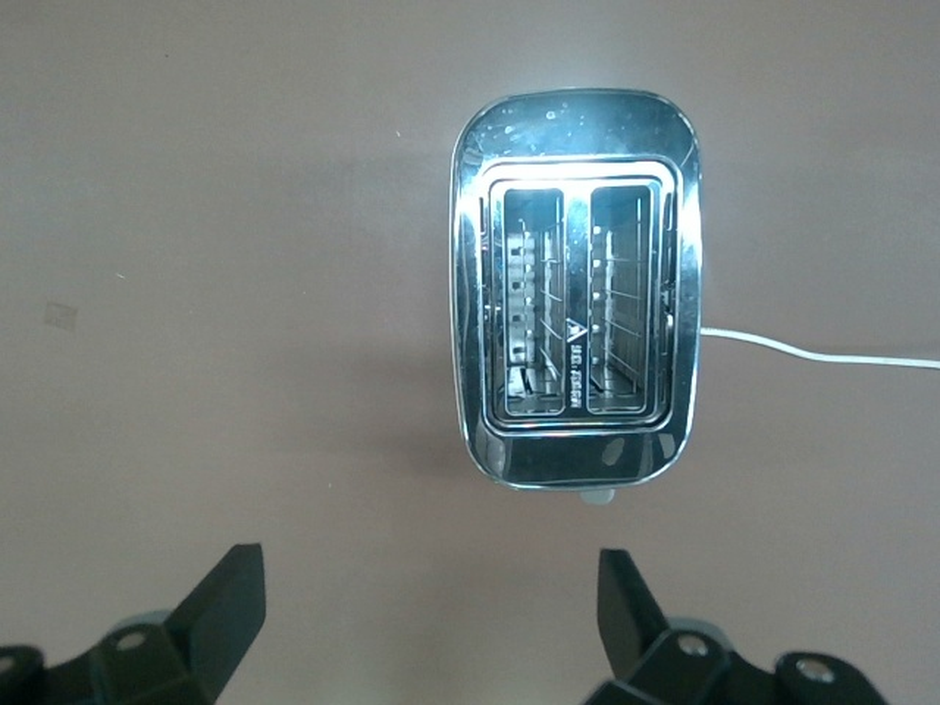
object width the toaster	15.5 centimeters
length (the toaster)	24.5 centimeters
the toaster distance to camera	35.2 centimeters
